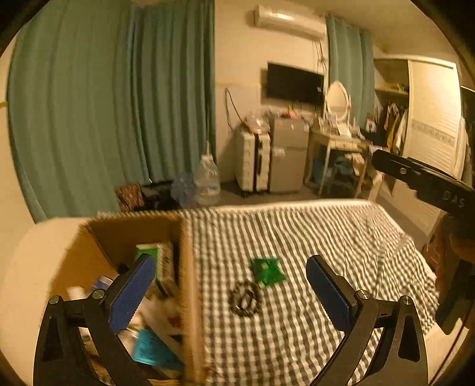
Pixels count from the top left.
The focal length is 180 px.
Question: need width of the green foil packet at (267, 271)
[A] 6.0 cm
[B] 3.5 cm
Answer: A

Question: Given the grey-checked tabletop at (327, 237) and the green foil packet at (267, 271), return the one farther from the camera.
[A] the grey-checked tabletop
[B] the green foil packet
Answer: A

Question: Range to the brown cardboard box at (184, 237)?
[A] 61.4 cm
[B] 27.4 cm
[C] 41.0 cm
[D] 91.8 cm
Answer: B

Question: how far away is the green foil packet at (267, 271) from the grey-checked tabletop at (327, 237)
[A] 48.1 cm
[B] 22.0 cm
[C] 104.9 cm
Answer: B

